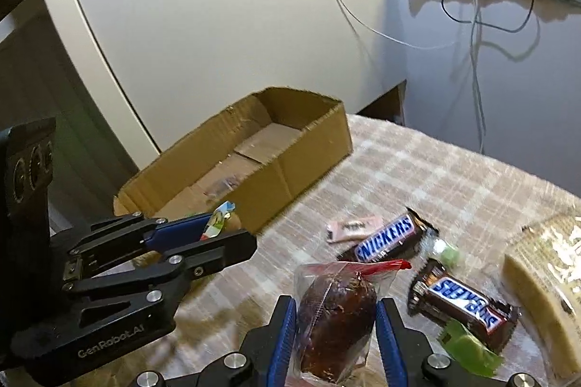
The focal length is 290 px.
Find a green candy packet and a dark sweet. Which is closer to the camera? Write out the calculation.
Green candy packet: at (455, 339), depth: about 16.8 cm
Dark sweet: at (336, 309), depth: about 10.8 cm
Compare the depths: 10.8 < 16.8
Closer to the camera: dark sweet
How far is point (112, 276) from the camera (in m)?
0.107
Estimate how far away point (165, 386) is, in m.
0.064
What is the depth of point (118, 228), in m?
0.157
